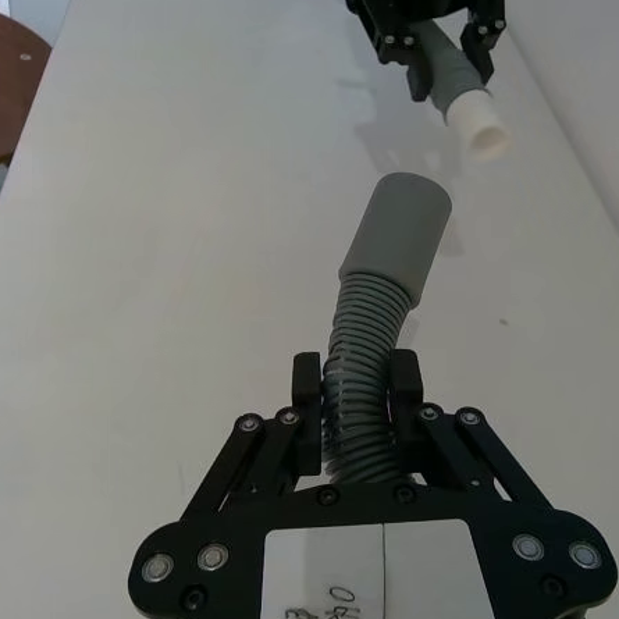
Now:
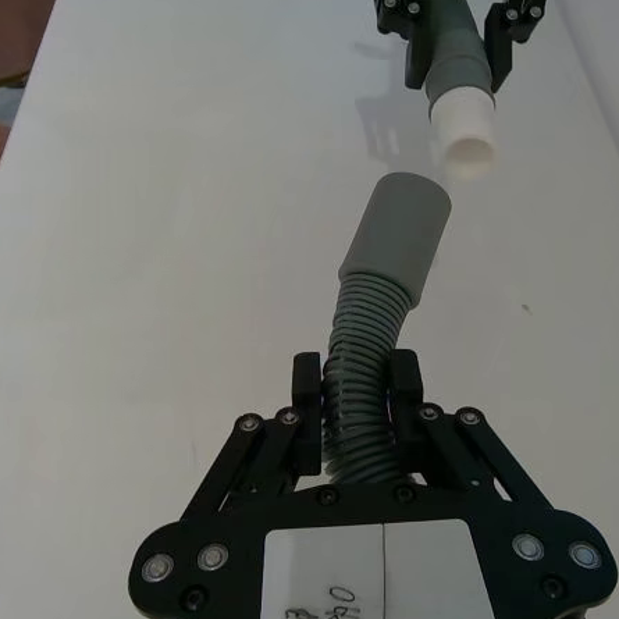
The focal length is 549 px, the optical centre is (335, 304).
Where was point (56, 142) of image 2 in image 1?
[48, 200]
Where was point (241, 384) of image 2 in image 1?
[230, 411]
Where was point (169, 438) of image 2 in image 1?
[161, 467]
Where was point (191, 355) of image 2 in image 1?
[180, 386]
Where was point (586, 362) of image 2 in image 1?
[569, 370]
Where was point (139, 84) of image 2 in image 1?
[125, 143]
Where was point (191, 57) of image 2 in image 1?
[172, 117]
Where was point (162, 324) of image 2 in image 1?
[151, 360]
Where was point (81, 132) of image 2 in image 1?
[71, 190]
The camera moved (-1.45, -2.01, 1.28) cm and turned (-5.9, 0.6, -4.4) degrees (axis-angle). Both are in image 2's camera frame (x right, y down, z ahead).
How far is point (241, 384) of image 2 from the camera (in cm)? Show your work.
In image 1: (230, 411)
Lens distortion: small
Corrected for the turn = (230, 411) rotated by (5.9, -0.6, 4.4) degrees = (220, 345)
Disparity in y = 345 - 384 = -39 px
Pixels from centre = 345 - 304 = 41 px
Depth = (focal length * move down - pixels from centre * move ahead) / disparity = (549 * (-2.01) - 41 * 1.28) / (-39) = (-1103.49 - 52.48) / (-39) = -1155.97 / (-39) = 29.6 cm
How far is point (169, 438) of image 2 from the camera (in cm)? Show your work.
In image 1: (161, 467)
Lens distortion: small
Corrected for the turn = (161, 467) rotated by (5.9, -0.6, 4.4) degrees = (149, 394)
Disparity in y = 394 - 438 = -44 px
Pixels from centre = 394 - 304 = 90 px
Depth = (focal length * move down - pixels from centre * move ahead) / disparity = (549 * (-2.01) - 90 * 1.28) / (-44) = (-1103.49 - 115.2) / (-44) = -1218.69 / (-44) = 27.7 cm
